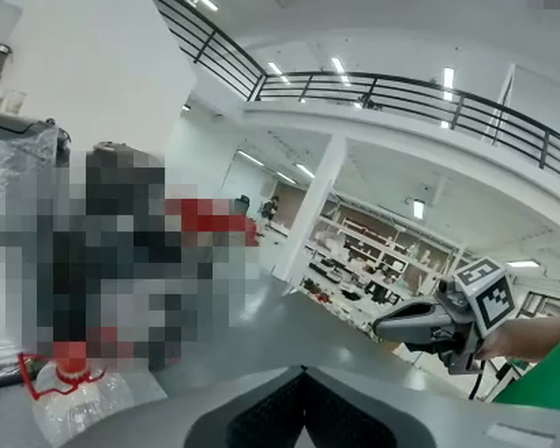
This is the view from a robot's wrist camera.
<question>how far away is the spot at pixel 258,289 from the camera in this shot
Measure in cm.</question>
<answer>around 268.5 cm</answer>
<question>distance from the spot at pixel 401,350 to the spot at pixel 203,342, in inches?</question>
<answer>around 103.3 in</answer>
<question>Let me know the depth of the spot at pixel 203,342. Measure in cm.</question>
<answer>around 133.4 cm</answer>
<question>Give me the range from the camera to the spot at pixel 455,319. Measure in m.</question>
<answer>around 0.189 m</answer>
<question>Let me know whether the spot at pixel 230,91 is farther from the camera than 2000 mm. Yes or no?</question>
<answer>yes</answer>
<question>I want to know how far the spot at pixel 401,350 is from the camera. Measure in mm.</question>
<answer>around 2248 mm</answer>
